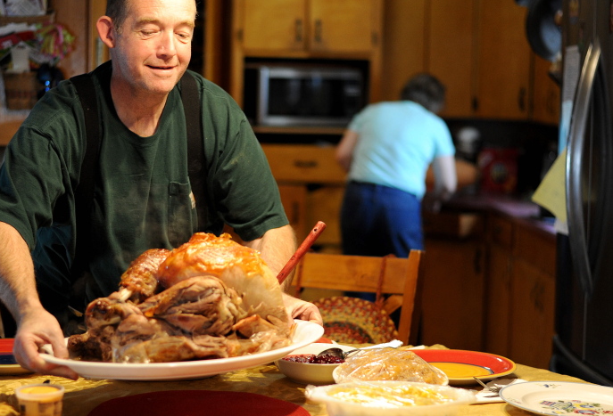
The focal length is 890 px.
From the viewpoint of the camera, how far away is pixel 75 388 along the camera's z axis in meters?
1.65

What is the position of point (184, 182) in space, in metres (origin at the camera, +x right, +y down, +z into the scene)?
(-0.29, -0.06, 2.12)

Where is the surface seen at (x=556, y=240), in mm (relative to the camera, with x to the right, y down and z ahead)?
(984, 127, 3554)

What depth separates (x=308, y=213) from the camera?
5.04 metres

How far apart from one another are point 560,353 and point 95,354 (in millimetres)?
2186

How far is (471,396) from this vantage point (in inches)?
53.3

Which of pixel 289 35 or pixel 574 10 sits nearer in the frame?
pixel 574 10

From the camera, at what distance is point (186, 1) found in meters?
1.92

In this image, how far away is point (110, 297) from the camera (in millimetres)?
1458

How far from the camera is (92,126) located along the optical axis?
200cm

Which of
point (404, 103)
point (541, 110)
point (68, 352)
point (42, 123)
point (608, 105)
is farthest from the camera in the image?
point (541, 110)

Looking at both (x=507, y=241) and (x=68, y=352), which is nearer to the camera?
(x=68, y=352)

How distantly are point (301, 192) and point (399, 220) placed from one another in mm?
848

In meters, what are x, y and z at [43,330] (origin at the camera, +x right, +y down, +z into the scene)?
(-0.42, 0.19, 1.39)

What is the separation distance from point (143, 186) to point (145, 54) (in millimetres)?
318

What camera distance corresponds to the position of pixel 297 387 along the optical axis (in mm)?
1677

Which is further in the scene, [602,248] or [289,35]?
[289,35]

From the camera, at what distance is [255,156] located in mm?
2223

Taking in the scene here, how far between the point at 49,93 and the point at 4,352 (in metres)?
0.60

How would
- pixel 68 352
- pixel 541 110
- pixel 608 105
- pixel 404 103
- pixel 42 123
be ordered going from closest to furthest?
1. pixel 68 352
2. pixel 42 123
3. pixel 608 105
4. pixel 404 103
5. pixel 541 110

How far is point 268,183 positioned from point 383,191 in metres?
2.11

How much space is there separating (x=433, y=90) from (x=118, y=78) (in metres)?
2.65

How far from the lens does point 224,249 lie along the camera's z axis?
1.50 metres
